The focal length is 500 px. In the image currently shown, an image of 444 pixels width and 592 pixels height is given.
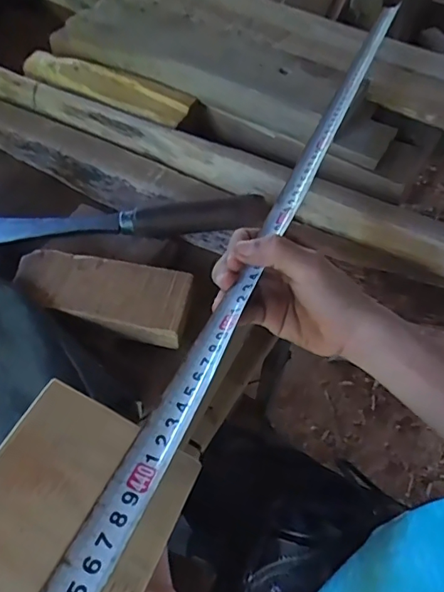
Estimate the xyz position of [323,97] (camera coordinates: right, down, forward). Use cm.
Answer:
(9.7, -18.9, 47.7)

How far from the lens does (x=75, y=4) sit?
0.71 m

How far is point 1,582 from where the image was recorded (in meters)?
0.18

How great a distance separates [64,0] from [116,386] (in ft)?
2.06

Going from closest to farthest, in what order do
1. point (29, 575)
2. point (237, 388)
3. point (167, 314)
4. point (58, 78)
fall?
point (29, 575)
point (167, 314)
point (237, 388)
point (58, 78)

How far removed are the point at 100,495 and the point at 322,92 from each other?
41.9cm

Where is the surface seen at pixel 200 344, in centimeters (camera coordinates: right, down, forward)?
(-1.2, 2.7, 27.5)

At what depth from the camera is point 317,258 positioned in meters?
0.30

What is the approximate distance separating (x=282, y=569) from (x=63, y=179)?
410 millimetres

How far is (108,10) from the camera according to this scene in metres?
0.58

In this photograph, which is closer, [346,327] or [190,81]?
[346,327]

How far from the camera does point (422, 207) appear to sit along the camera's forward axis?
5.239 ft

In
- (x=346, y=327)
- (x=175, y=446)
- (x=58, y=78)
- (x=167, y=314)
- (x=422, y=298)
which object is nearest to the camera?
(x=175, y=446)

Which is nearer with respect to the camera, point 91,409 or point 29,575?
point 29,575

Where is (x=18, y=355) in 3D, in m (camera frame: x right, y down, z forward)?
(-0.146, 0.043, 0.355)

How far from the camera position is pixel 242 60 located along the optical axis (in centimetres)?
52.9

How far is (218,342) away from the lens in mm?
276

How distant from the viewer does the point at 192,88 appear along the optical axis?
53.0cm

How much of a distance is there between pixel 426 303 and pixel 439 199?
1279mm

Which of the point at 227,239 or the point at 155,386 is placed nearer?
the point at 155,386

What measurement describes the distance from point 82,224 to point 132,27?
25.2cm

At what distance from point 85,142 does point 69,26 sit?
16.4 cm

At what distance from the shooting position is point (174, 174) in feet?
1.62
